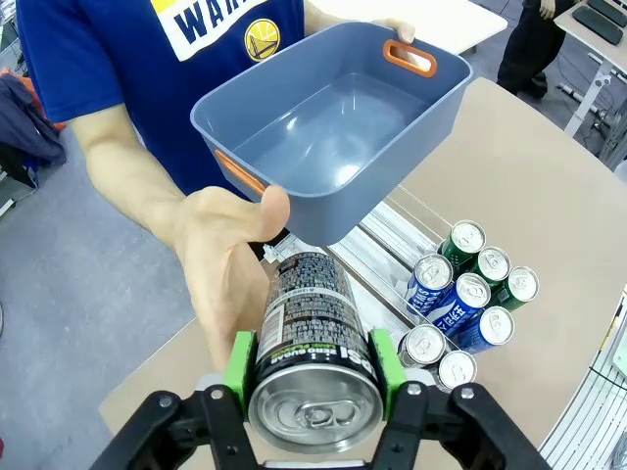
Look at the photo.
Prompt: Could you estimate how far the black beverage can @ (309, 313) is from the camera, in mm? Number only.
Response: 135

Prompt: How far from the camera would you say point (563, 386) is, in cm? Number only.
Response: 47.9

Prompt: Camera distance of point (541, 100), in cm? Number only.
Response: 198.2

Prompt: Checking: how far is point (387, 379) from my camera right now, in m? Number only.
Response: 0.112

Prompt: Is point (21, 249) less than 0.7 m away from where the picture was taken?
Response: no

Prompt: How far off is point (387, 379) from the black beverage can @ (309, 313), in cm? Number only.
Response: 4.0

